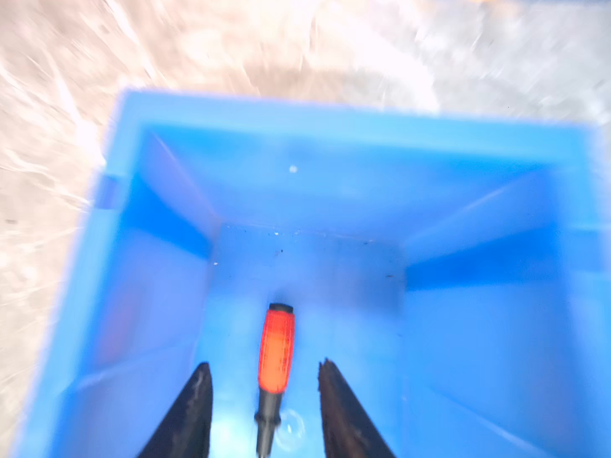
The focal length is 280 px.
<question>Which is the more distant of the surface at (57, 2) and the surface at (446, 134)?</question>
<answer>the surface at (57, 2)</answer>
<question>Which is the more distant of the surface at (11, 43) and the surface at (362, 337)?</question>
<answer>the surface at (11, 43)</answer>
<question>Guess how far the surface at (82, 126) is from the lens. A rough figure will do. Don't use digits.</question>
<answer>twenty-one centimetres</answer>
<question>Let me know the depth of the surface at (29, 78). A rough figure will do. Don't use digits.</question>
<answer>twenty-two centimetres</answer>
<question>How far away does the surface at (323, 90) sit from the point where this was shot? A rough figure will do. Don't use digits.</question>
<answer>twenty-three centimetres</answer>
<question>How far apart are the surface at (82, 126) and the surface at (29, 78) in real space, point to point? A rough figure will do. Don't use digits.</question>
<answer>eight centimetres</answer>
